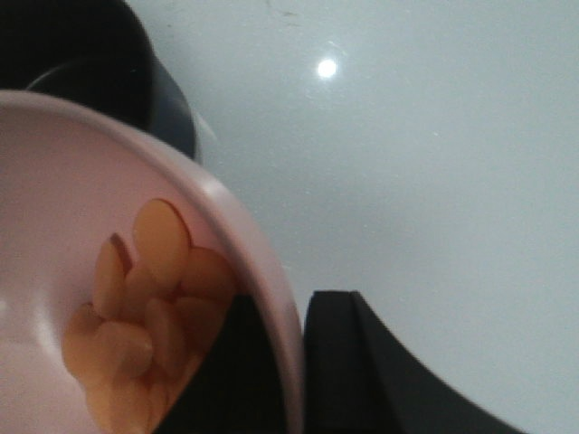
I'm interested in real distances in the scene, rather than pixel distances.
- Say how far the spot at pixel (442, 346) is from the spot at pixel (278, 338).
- Around 20 centimetres
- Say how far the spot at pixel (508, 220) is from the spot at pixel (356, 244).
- Around 9 centimetres
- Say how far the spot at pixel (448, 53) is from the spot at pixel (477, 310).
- Around 17 centimetres
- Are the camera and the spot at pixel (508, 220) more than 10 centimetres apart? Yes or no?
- Yes
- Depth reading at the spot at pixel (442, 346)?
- Around 27 centimetres
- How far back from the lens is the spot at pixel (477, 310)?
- Around 27 centimetres
